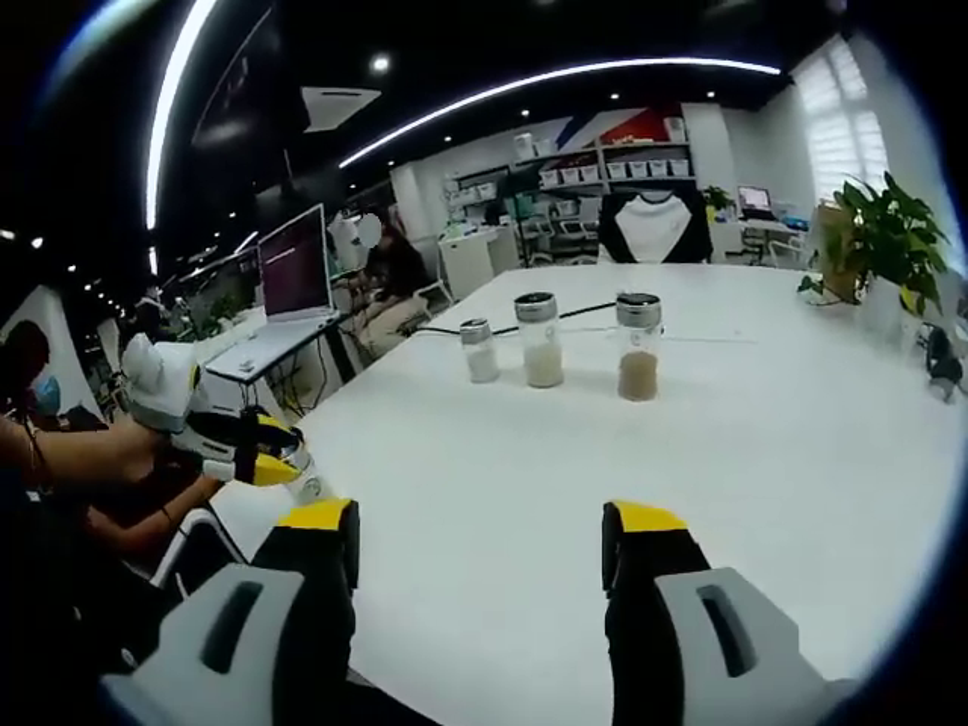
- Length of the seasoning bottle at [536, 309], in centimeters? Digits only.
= 12.8
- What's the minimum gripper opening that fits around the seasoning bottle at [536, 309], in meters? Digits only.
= 0.051
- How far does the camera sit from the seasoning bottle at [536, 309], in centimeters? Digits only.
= 39.3
